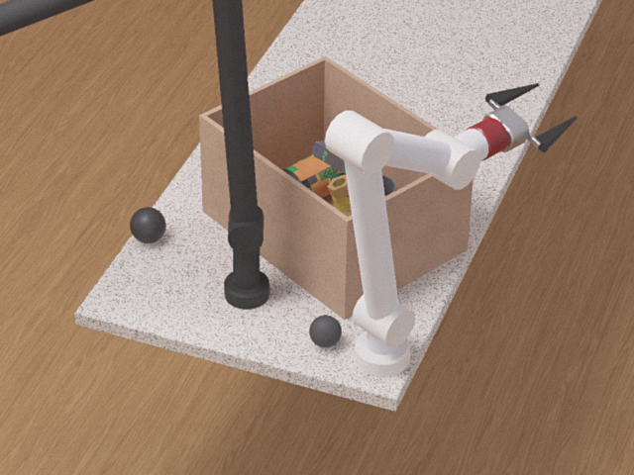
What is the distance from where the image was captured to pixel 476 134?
3.087 m

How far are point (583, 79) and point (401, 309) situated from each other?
2019mm

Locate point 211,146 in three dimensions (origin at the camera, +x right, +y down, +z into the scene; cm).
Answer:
(-19.0, -16.3, 341.4)

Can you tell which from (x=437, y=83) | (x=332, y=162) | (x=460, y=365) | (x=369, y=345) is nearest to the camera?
(x=369, y=345)

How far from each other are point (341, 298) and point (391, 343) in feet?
0.566

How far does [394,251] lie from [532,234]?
4.084 feet

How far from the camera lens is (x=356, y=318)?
10.388ft

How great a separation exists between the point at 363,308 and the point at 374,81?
84.7 centimetres

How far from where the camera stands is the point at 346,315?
10.834 ft

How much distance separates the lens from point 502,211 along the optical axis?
4.559m

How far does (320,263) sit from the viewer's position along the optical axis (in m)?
3.290

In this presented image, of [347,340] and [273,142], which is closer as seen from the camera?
[347,340]

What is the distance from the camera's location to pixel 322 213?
3.217m

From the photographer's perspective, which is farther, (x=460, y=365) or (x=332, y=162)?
(x=460, y=365)

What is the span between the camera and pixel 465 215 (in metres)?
3.398

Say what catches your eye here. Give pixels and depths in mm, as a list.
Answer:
- nut [339,187]: 3314 mm

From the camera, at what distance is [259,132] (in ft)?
11.552

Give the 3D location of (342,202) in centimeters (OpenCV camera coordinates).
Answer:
(4.5, -6.2, 334.3)
